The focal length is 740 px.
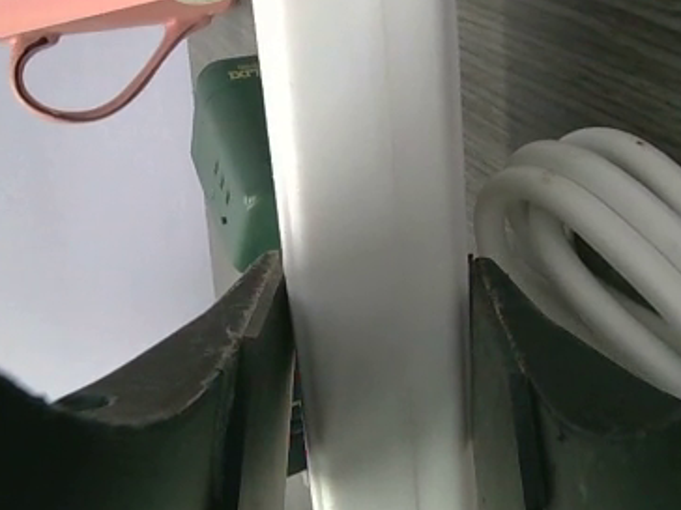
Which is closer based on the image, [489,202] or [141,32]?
[489,202]

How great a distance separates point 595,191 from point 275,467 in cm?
7.2

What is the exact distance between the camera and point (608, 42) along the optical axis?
0.15m

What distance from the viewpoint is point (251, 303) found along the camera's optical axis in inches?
4.42

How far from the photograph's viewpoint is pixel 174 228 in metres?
0.64

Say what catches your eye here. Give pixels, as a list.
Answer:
- coiled white cord (642, 258)

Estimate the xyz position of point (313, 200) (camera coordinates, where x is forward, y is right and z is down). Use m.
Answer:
(0.114, -0.004, -0.009)

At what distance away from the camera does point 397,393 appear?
12.5cm

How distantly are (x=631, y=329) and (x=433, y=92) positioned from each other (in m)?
0.05

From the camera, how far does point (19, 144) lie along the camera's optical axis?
0.55 meters

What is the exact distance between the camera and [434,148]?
0.11m

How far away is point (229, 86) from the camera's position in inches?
9.46

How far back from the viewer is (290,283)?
11.8cm

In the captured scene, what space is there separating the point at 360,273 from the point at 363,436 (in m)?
0.03

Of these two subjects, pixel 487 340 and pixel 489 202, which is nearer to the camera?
pixel 487 340

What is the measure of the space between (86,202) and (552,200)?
519mm

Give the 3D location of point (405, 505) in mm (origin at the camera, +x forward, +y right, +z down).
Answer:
(132, 12, 44)

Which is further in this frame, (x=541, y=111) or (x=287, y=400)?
(x=541, y=111)
